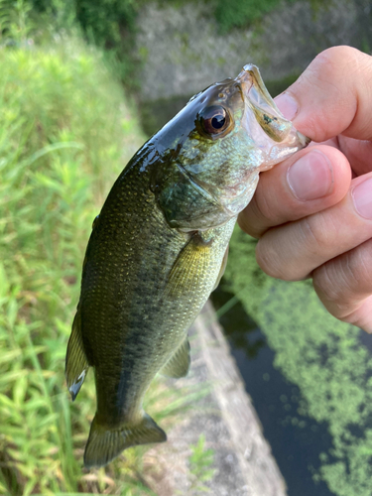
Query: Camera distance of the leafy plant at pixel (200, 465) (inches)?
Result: 26.0 inches
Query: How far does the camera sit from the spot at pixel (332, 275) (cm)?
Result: 52.0 centimetres
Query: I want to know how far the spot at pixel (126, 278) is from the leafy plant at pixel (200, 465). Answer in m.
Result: 0.421 metres
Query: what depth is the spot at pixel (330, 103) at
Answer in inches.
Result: 17.9 inches
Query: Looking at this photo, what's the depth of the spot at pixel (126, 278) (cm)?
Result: 41.8 centimetres
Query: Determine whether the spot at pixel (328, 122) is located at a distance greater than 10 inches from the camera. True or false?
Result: true
